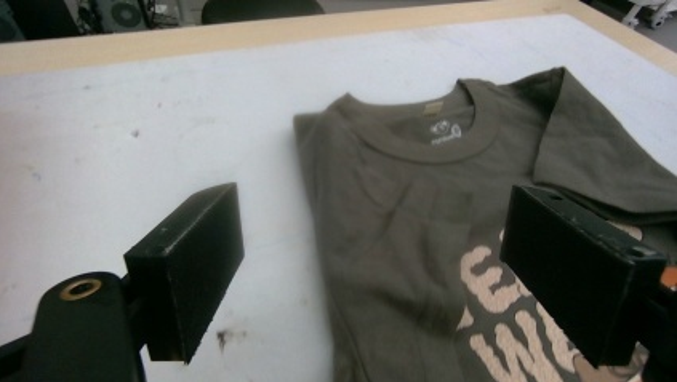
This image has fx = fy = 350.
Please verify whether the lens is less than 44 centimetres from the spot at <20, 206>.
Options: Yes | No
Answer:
Yes
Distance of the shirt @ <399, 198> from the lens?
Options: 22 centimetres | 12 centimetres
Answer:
22 centimetres
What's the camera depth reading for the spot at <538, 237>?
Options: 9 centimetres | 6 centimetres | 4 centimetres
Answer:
9 centimetres
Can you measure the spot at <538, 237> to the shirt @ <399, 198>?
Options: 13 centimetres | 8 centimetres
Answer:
13 centimetres
